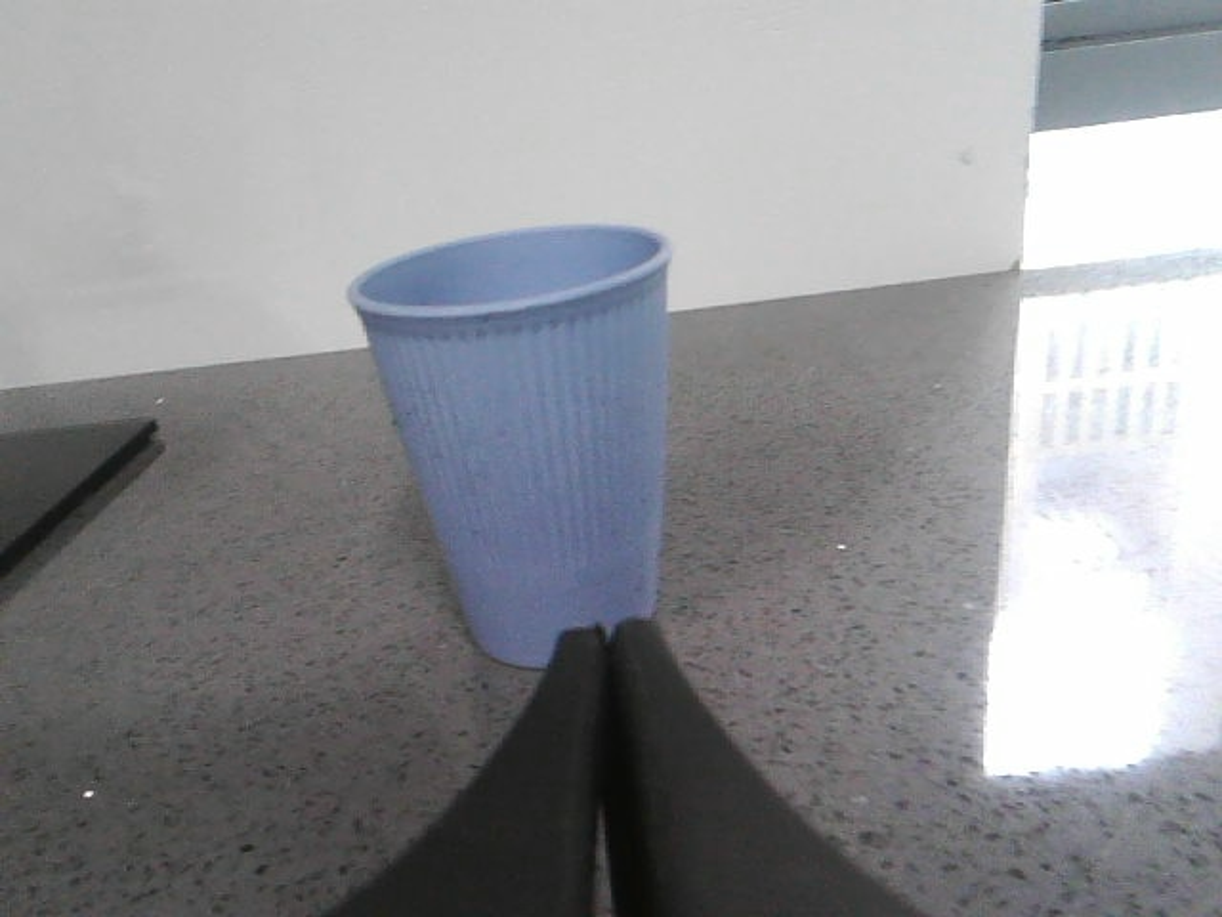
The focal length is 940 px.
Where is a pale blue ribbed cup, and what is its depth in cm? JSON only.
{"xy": [520, 342], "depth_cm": 20.9}
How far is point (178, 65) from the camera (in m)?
0.494
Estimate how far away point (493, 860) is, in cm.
6.6
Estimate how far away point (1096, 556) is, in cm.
28.2
